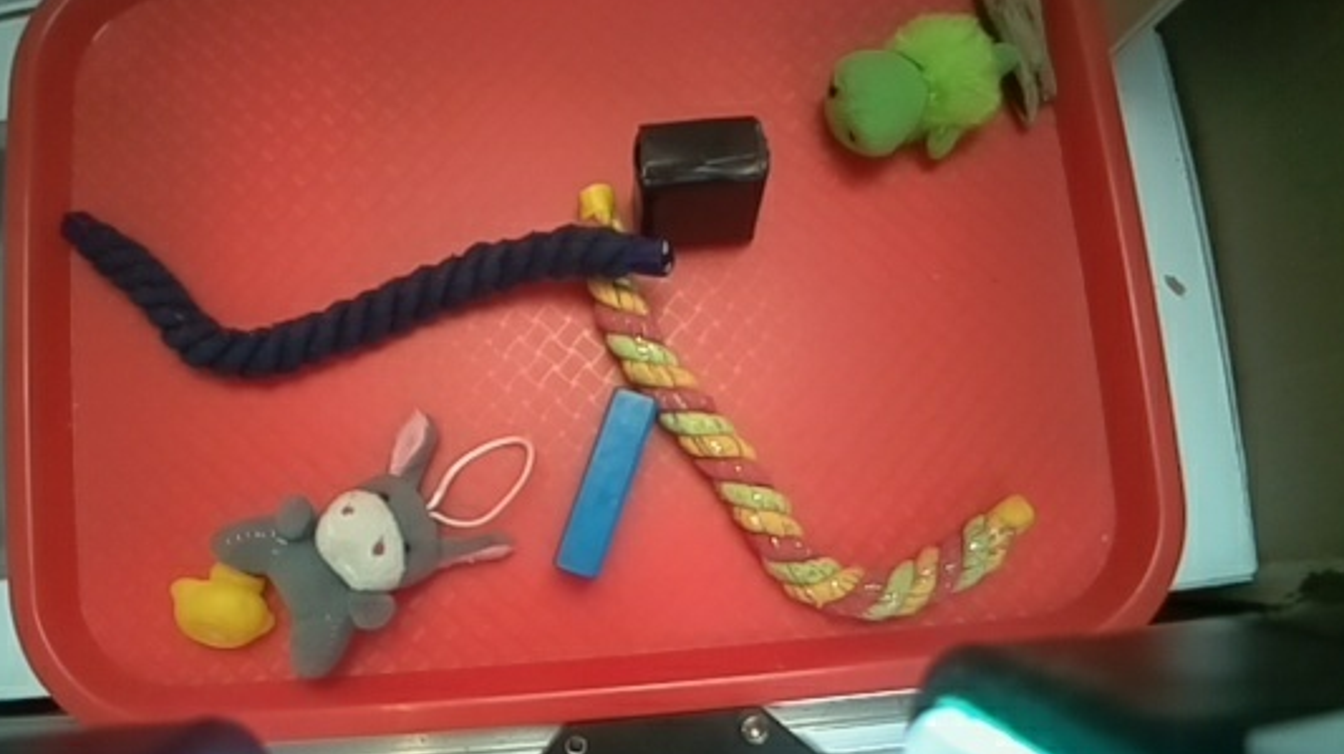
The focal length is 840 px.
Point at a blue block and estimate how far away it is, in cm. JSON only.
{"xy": [603, 487], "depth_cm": 27.7}
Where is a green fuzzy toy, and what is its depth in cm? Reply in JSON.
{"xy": [921, 84], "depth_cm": 28.8}
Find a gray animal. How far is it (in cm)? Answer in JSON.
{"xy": [354, 545], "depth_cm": 26.6}
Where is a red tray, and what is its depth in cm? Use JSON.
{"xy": [1108, 366], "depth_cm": 30.0}
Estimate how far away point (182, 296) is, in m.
0.291
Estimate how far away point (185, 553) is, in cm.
29.0
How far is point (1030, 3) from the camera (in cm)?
30.0
